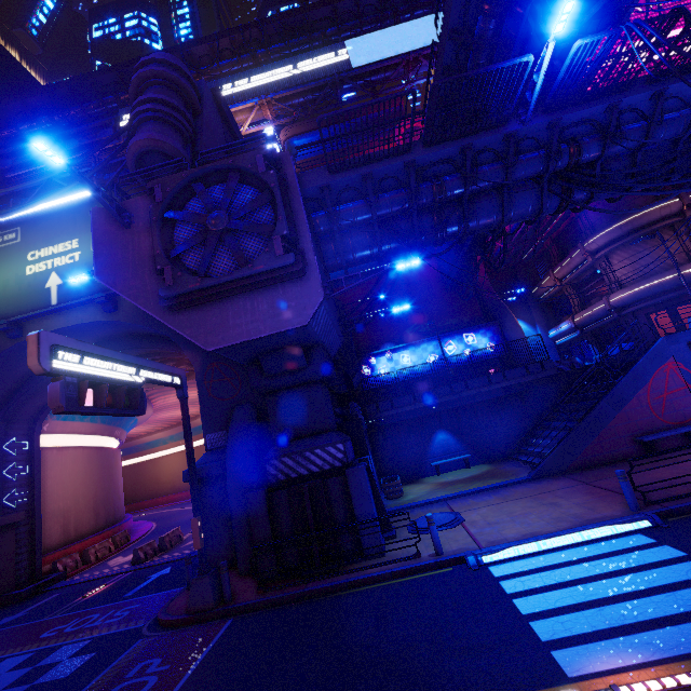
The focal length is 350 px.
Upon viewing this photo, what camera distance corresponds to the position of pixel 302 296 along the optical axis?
415 inches

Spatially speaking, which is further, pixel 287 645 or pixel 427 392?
pixel 427 392

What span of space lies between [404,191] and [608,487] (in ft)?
41.3

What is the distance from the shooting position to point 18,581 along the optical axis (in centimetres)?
1836

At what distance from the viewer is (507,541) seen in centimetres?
948

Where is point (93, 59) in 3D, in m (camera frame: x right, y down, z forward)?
(-55.23, -62.56, 75.69)

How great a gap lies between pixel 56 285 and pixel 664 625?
23384 millimetres

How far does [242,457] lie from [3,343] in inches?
562

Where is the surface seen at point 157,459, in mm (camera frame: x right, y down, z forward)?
(-31645, 19132, 58031)

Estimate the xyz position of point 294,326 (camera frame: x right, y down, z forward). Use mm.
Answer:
(-1535, -566, 10344)

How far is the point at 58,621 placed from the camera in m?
12.6

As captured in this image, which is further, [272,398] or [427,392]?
[427,392]

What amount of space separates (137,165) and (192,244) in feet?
27.2

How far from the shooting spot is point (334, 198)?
1285 cm

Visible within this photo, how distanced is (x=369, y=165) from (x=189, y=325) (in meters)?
8.02

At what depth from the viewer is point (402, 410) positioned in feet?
74.3

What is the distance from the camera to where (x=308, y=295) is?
1052 cm

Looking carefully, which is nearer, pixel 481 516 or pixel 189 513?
pixel 481 516

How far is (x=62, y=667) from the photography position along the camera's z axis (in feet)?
29.4

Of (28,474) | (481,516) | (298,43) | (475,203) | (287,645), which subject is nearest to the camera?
(287,645)

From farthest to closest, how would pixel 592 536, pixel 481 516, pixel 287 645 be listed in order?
1. pixel 481 516
2. pixel 592 536
3. pixel 287 645

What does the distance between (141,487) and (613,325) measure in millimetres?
68042

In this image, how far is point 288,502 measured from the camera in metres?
11.4
